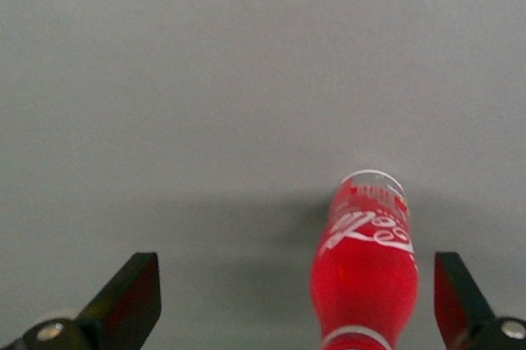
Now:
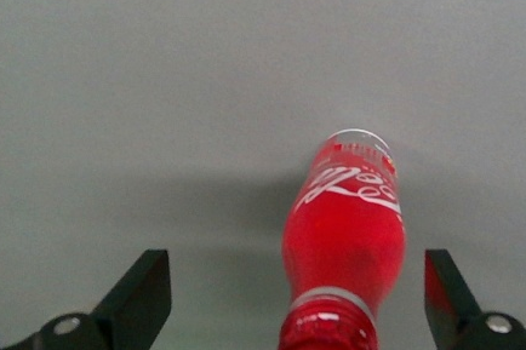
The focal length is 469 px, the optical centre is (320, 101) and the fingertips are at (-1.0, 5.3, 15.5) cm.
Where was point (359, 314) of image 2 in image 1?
[380, 349]
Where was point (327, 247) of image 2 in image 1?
[349, 289]
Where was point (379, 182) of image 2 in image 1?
[393, 224]
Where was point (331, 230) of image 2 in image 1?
[352, 274]
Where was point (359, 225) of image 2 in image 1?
[376, 268]
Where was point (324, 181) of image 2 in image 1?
[343, 226]
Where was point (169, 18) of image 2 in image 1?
[192, 75]
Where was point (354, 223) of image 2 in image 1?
[371, 266]
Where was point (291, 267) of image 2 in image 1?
[319, 306]
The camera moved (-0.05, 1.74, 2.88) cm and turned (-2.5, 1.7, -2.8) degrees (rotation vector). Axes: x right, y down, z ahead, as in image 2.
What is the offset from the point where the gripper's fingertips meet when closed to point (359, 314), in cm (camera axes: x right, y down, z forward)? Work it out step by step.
Match in image 1: (380, 349)
Lens distortion: small, but the shift is too small to rely on once the turn is undone
Depth by eye ~ 11.5 cm
Right of the camera = (x - centre x) * depth / focal length = (359 - 320) * 11.5 / 469 = 1.0 cm
Down from the camera = (y - centre y) * depth / focal length = (314 - 101) * 11.5 / 469 = 5.2 cm
From the fingertips = (right, down, depth) - fingertips = (1.0, 5.2, 11.5) - (-1.0, 5.3, 15.5) = (2.0, -0.1, -4.0) cm
Is that point where the fingertips would close? maybe
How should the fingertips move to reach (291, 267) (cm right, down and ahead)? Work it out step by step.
Match in image 1: (319, 306)
Lens distortion: small, but the shift is too small to rely on once the turn is undone
Depth by eye ~ 15.4 cm
Right of the camera = (x - centre x) * depth / focal length = (291 - 320) * 15.4 / 469 = -1.0 cm
Down from the camera = (y - centre y) * depth / focal length = (267 - 101) * 15.4 / 469 = 5.5 cm
From the fingertips = (right, down, depth) - fingertips = (-1.0, 5.5, 15.4) - (-1.0, 5.3, 15.5) = (0.0, 0.2, -0.1) cm
Is that point where the fingertips would close? yes
